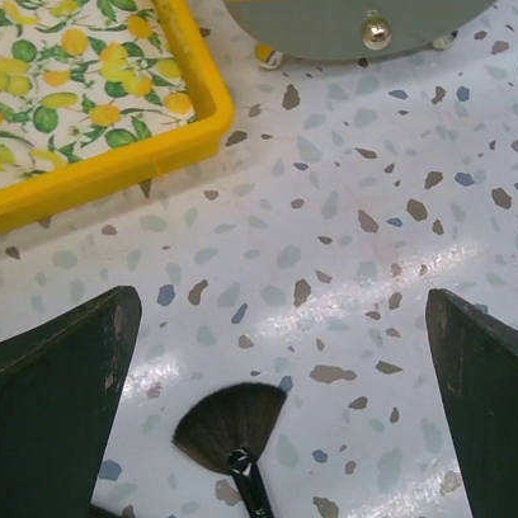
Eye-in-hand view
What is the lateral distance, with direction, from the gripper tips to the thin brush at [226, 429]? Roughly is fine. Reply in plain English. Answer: 4 cm to the left.
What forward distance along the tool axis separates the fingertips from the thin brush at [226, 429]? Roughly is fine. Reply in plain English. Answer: 3 cm from the fingertips.
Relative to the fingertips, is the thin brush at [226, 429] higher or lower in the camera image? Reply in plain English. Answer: In the camera image, the thin brush at [226, 429] appears lower than the fingertips.
